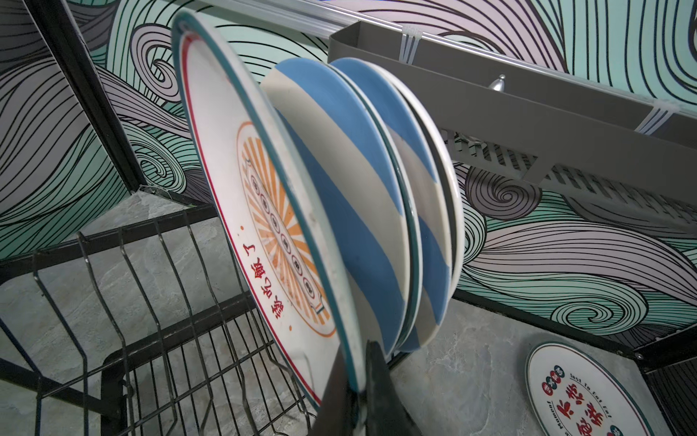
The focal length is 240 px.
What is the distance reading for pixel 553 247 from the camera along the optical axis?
44.5 cm

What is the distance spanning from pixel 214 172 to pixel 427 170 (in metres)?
0.160

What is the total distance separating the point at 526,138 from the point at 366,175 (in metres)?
0.168

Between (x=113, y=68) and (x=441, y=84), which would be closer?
(x=441, y=84)

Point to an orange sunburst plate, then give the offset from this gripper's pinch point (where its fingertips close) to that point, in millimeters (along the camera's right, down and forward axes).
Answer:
[271, 226], offset (-56, -43, 68)

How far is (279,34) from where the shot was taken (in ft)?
1.108

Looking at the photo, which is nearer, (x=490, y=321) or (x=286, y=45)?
(x=286, y=45)

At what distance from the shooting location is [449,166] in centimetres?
10.5

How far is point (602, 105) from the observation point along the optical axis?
26.8 cm

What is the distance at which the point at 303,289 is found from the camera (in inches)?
5.83

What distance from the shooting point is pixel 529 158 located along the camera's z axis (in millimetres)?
205

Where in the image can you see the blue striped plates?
(350, 211)

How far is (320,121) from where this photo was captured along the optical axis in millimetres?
108

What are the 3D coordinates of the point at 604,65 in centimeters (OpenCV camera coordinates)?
(28.1, -16.0, 27.8)

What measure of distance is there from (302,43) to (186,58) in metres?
0.261

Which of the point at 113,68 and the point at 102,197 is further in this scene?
the point at 102,197

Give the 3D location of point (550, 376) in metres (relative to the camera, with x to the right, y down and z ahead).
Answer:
(0.342, 0.271, 0.435)

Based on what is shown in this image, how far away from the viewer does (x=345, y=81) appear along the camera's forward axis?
106 mm

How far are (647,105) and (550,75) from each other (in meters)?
0.106
